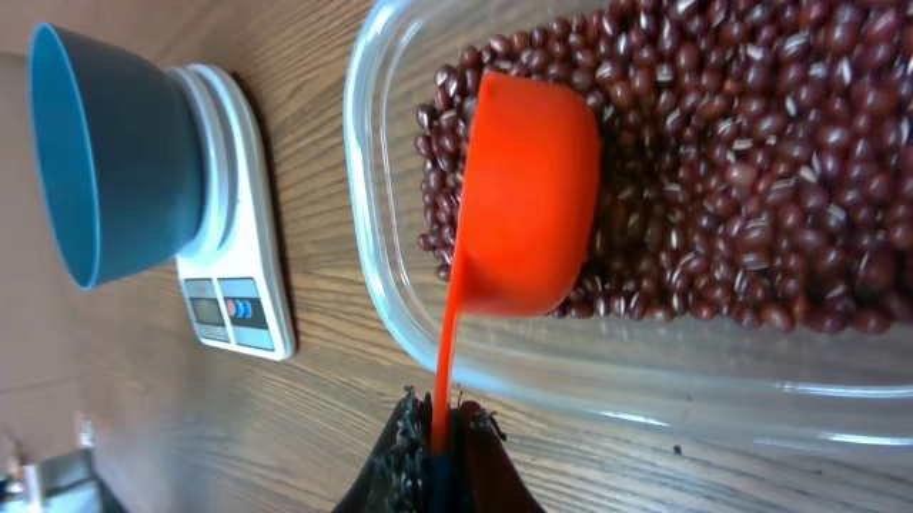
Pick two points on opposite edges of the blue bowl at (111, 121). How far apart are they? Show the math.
True span ≈ 13.8 cm
Edges: (98, 41), (140, 271)
Span in pixels = √((140 - 98)² + (271 - 41)²) = 234 px
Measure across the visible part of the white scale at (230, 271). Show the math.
True span ≈ 21.2 cm
Edges: (196, 65), (244, 352)
Span in pixels = √((244 - 196)² + (352 - 65)²) = 291 px
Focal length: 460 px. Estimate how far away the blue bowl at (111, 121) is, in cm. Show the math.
Distance from the camera = focal length × true span / span in pixels = 460 × 13.8 / 234 = 27.1 cm
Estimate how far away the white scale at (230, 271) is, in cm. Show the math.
Distance from the camera = focal length × true span / span in pixels = 460 × 21.2 / 291 = 33.5 cm
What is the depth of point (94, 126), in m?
0.242
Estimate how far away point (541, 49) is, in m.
0.142
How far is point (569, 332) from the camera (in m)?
0.187
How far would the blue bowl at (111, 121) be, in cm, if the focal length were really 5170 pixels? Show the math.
Distance from the camera = focal length × true span / span in pixels = 5170 × 13.8 / 234 = 304.9 cm
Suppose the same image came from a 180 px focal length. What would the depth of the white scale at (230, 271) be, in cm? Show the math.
Distance from the camera = focal length × true span / span in pixels = 180 × 21.2 / 291 = 13.1 cm
